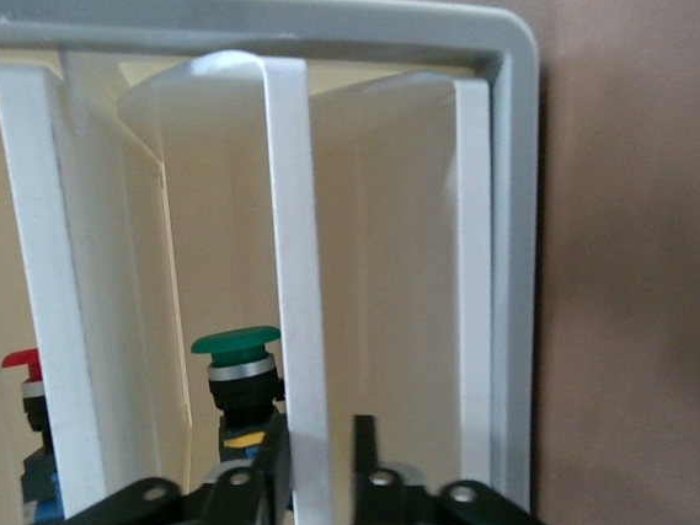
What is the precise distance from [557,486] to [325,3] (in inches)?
7.04

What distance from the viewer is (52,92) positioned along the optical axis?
0.128 meters

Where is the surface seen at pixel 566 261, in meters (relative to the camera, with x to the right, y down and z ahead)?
(0.074, 0.000, 0.161)

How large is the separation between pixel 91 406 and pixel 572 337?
152 millimetres

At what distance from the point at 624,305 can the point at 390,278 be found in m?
0.128

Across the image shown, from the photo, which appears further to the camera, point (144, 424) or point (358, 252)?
point (358, 252)

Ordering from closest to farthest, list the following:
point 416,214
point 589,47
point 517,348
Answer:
point 589,47
point 517,348
point 416,214

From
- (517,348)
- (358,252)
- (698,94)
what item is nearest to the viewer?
(698,94)

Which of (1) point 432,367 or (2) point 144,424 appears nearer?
(2) point 144,424

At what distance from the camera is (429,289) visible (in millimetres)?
212

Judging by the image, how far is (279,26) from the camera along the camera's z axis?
0.135m

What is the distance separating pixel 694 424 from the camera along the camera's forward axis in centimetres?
11.9

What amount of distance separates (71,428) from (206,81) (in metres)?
0.107

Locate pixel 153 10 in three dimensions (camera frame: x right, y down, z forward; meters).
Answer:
(-0.051, -0.065, 0.124)

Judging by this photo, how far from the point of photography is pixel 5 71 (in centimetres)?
12.2

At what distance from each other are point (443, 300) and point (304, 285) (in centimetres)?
7.9

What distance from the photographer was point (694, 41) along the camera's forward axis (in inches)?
4.57

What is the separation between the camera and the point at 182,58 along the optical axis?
0.447ft

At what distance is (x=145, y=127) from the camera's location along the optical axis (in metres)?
0.223

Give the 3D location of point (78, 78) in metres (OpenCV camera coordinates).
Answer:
(-0.078, -0.053, 0.137)

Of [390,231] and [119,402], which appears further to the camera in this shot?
[390,231]

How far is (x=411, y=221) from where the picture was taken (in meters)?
0.217

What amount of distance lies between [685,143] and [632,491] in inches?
3.92
